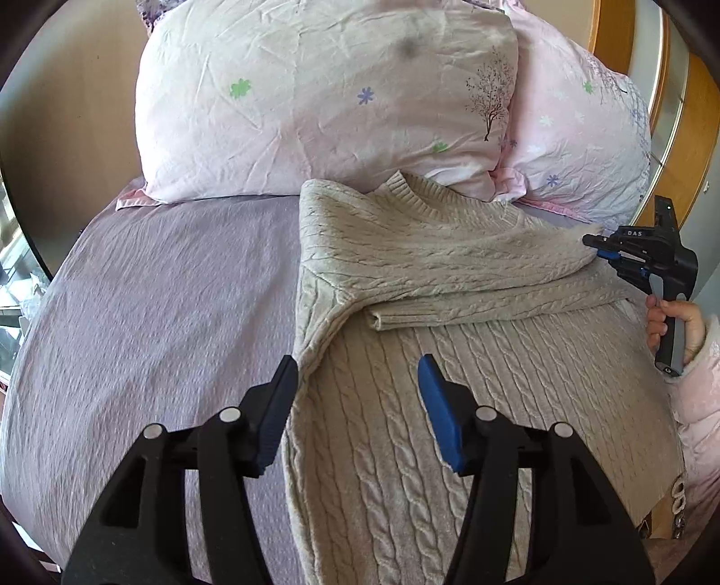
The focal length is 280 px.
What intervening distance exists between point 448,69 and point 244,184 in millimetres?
285

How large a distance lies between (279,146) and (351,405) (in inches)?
10.23

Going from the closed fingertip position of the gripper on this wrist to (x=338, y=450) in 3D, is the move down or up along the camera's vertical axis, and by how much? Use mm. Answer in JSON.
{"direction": "down", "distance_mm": 58}

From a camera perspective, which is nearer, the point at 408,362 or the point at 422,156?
the point at 408,362

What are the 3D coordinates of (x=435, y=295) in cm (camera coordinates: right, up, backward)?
(6.4, -0.1, -22.8)

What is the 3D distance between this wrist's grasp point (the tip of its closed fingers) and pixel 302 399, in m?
0.053

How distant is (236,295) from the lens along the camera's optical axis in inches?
8.41

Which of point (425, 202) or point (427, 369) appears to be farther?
point (425, 202)

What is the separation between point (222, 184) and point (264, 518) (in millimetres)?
333

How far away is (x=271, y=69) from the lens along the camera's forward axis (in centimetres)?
20.6

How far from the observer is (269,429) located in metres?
0.077

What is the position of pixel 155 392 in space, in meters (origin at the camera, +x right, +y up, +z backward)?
(-0.148, -0.071, -0.151)

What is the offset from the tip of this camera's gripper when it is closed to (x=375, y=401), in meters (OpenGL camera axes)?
(0.011, -0.034, -0.039)

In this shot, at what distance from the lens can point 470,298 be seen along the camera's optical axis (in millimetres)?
234

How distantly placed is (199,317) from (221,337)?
0.030m

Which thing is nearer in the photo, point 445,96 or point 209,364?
point 209,364

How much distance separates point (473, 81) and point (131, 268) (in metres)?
0.460

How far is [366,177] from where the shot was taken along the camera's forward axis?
1.021 ft

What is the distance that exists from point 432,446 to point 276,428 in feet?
0.373

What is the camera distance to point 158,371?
161 mm

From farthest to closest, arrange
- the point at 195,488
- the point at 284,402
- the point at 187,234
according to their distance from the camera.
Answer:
1. the point at 187,234
2. the point at 195,488
3. the point at 284,402

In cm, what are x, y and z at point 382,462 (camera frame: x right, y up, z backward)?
(1.4, -10.0, -14.2)

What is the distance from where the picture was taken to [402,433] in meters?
0.156

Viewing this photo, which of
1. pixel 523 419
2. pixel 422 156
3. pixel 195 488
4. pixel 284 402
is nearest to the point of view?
pixel 284 402

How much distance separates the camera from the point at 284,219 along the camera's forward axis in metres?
0.286

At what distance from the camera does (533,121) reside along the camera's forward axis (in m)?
0.314

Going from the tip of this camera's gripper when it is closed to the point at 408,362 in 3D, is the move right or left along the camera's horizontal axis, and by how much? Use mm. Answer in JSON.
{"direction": "right", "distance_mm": 36}
